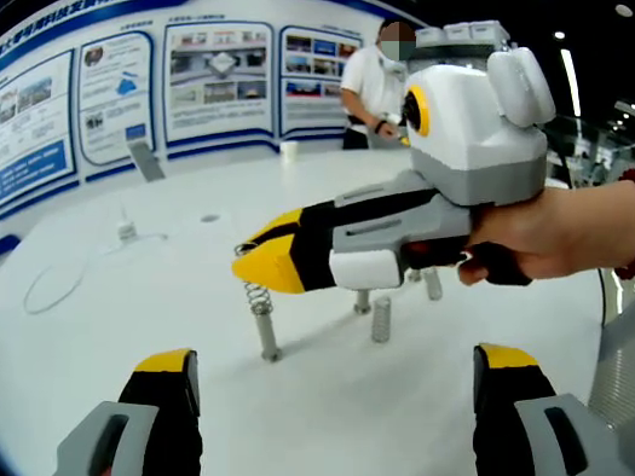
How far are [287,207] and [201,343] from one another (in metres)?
0.36

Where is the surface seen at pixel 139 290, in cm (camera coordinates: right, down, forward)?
(-22.9, 6.9, 26.7)

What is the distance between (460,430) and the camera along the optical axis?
119 millimetres

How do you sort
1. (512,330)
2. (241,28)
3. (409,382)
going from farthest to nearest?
(241,28)
(512,330)
(409,382)

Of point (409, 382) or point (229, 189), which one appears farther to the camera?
point (229, 189)

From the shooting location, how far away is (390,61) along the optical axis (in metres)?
1.24

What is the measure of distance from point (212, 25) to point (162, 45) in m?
0.44

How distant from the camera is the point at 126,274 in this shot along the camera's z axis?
0.30 meters

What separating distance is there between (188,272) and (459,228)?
0.32m

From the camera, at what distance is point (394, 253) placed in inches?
4.08

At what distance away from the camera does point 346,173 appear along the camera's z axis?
0.79 m

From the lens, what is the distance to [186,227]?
439 millimetres

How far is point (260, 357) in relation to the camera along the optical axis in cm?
19.6

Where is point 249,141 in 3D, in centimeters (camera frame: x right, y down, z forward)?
(-60.5, -84.3, 209.8)

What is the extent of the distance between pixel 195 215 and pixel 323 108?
2238 millimetres

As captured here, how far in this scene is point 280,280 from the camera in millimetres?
131

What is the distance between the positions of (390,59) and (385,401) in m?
1.64

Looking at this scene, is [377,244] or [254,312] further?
[254,312]

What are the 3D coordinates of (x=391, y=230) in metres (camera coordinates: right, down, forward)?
(0.033, -0.003, 0.110)

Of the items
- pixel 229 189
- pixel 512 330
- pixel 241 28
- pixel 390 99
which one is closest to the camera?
pixel 512 330

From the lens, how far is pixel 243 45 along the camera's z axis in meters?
1.65

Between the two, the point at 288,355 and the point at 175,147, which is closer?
the point at 288,355

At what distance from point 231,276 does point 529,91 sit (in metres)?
0.32
